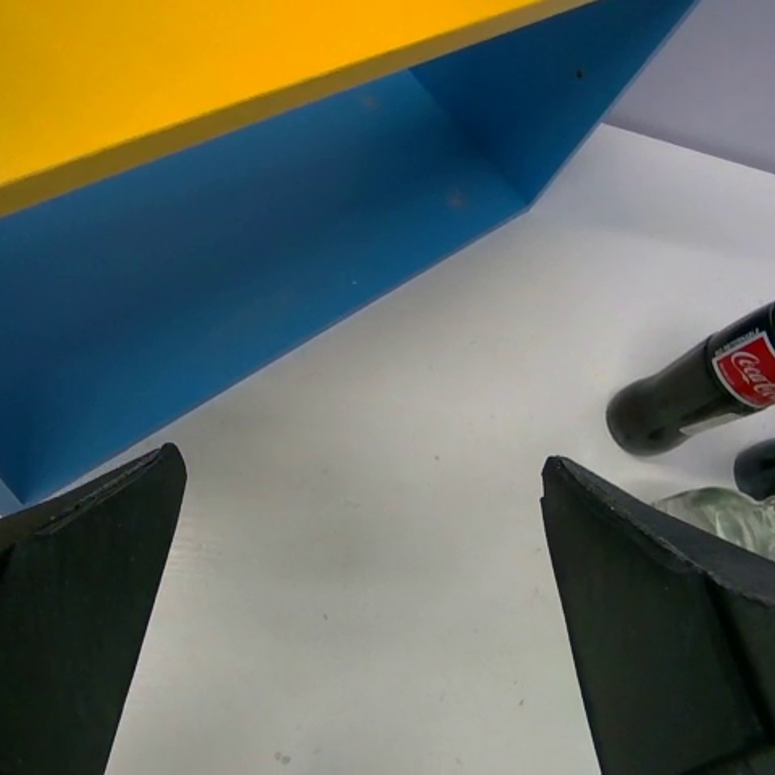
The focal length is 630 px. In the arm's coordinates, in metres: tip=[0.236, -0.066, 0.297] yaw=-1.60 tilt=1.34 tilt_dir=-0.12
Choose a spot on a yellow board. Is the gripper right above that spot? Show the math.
Yellow board: pixel (8, 104)
Spot straight below the gripper: (222, 603)
Error right in the image ≈ -0.100 m
Error up in the image ≈ 0.096 m
Image right, in the arm's axes = (cos(yaw), sin(yaw)) = (cos(-1.60), sin(-1.60)) = (-0.029, -1.000)
Image up, in the arm's axes = (-sin(yaw), cos(yaw)) = (1.000, -0.029)
Move = error right × image right + error up × image up = -0.100 × (-0.029, -1.000) + 0.096 × (1.000, -0.029) = (0.099, 0.097) m
Goal = tip + move = (0.236, -0.066) + (0.099, 0.097) = (0.335, 0.031) m
Distance to move = √(0.099² + 0.097²) = 0.139 m
Lined up (within 0.02 m)? 0.139 ≥ 0.02, so no
